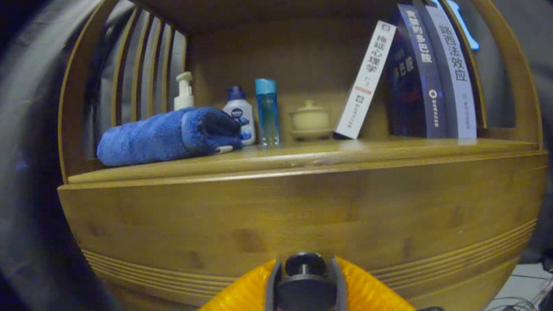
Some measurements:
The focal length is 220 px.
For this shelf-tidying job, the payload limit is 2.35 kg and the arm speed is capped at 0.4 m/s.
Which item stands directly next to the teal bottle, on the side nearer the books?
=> A cream lidded pot stands next to the teal bottle on that side.
How far into the scene is the cream lidded pot seen at (310, 119), counting from the camera? Reply in plain English.
=> About 38.2 cm.
dist the white pump bottle seen at (183, 91) to the white book seen at (366, 81)? Reply in plain English.
=> Looks like 33.5 cm.
How far into the scene is the blue cap seen at (236, 93), counting from the camera? Reply in plain English.
=> 42.8 cm, roughly.
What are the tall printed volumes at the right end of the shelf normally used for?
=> They are books, normally used for reading.
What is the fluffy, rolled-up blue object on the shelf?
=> It is a rolled towel.
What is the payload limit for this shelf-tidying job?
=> The payload limit is 2.35 kg.
